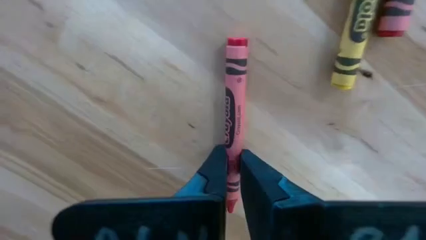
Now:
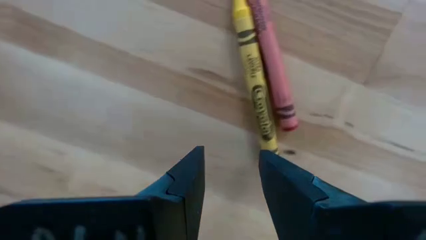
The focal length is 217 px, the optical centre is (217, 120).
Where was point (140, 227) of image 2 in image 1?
on the gripper
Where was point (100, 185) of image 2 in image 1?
[103, 36]
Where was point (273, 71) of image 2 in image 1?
out of view
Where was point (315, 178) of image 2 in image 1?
on the gripper
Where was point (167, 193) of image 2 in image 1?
on the gripper
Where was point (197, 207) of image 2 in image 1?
on the gripper
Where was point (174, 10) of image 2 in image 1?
out of view
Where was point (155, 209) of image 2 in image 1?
on the gripper
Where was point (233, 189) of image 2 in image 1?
[295, 99]
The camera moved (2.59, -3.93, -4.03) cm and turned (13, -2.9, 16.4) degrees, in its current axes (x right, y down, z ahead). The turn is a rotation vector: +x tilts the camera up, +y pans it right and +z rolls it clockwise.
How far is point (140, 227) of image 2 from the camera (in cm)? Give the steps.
Match in image 1: it moves with the camera, so can't triangulate
Depth by eye ≈ 3.6 cm
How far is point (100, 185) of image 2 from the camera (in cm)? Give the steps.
Match in image 1: (103, 36)
Lens distortion: small
Without the rotation = (103, 36) rotated by (-13, 2.9, -16.4) degrees = (110, 121)
Parallax in y = 121 - 185 = -64 px
Pixels from centre = 121 - 120 = 1 px
Depth = (focal length · move down - pixels from centre · move ahead) / parallax = (217 · (-3.93) - 1 · (-4.03)) / (-64) = (-852.81 - (-4.03)) / (-64) = -848.78 / (-64) = 13.3 cm
